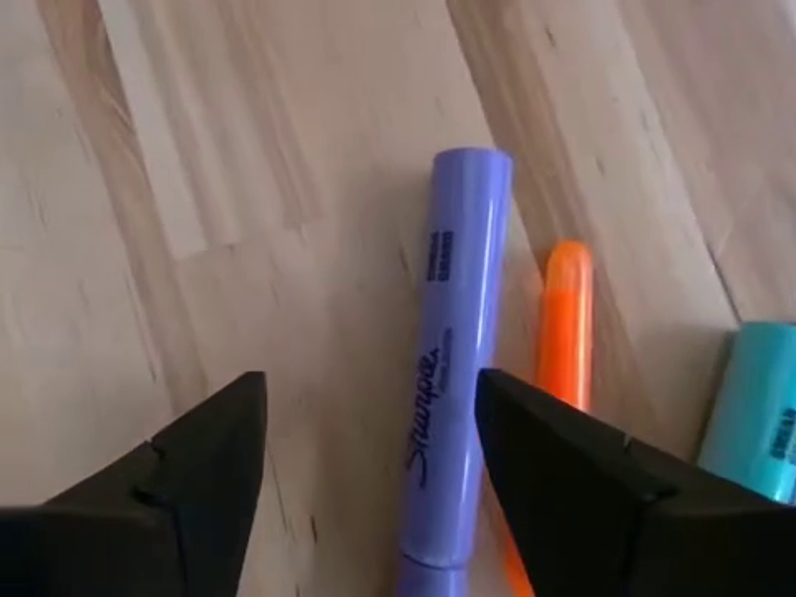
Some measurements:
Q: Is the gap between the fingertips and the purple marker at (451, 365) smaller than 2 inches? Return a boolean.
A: True
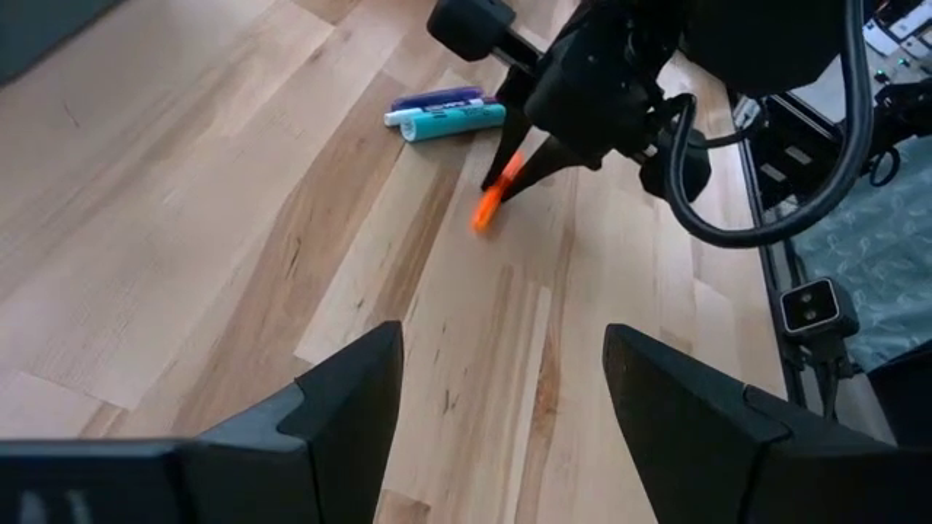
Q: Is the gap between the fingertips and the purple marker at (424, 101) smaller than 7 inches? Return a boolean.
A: False
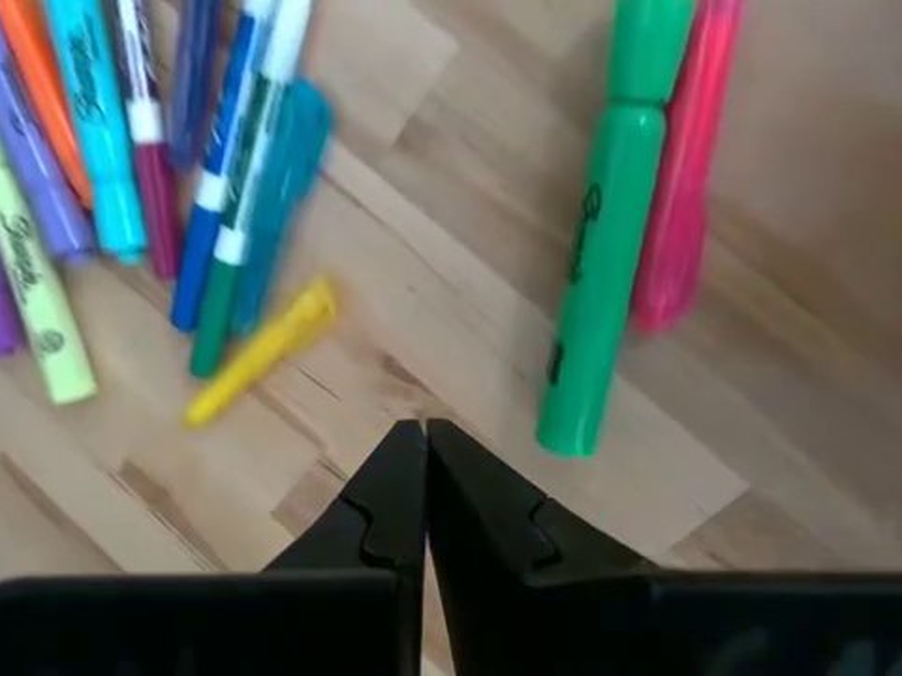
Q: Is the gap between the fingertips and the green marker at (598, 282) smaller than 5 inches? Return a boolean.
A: True
